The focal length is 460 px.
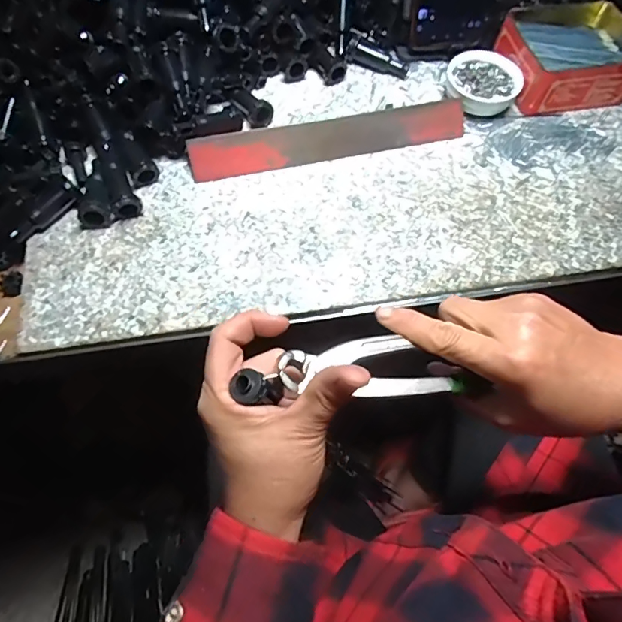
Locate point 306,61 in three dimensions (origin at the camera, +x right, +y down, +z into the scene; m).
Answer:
(-0.005, -0.253, 0.469)

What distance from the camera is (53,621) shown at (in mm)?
944

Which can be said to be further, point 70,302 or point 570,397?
point 70,302

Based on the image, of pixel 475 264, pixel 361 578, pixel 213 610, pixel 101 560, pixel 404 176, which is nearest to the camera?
pixel 213 610

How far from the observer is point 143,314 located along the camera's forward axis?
35.2 centimetres

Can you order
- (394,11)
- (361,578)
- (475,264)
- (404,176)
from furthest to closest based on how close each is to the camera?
(394,11) → (404,176) → (475,264) → (361,578)

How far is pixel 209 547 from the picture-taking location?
0.246 meters

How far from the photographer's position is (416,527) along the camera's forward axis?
349 millimetres

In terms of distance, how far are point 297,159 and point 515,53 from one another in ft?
0.825

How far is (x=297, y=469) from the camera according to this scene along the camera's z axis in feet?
0.772

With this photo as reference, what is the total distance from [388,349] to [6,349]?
299 millimetres

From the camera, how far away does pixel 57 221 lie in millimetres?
388

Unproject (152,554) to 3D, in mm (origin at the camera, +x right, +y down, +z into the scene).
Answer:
(-339, 519, 986)

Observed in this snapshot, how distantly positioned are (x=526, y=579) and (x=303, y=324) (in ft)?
0.696

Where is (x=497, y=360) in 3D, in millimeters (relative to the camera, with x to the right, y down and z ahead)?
(98, 26, 243)

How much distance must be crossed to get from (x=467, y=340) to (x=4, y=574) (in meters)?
1.129

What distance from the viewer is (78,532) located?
0.973 meters

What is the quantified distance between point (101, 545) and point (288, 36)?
1.013 meters

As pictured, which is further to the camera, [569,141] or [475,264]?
[569,141]

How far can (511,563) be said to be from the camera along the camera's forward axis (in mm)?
236

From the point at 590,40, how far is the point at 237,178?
40.3 cm

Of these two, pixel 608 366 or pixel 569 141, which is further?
pixel 569 141

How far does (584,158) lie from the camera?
449mm
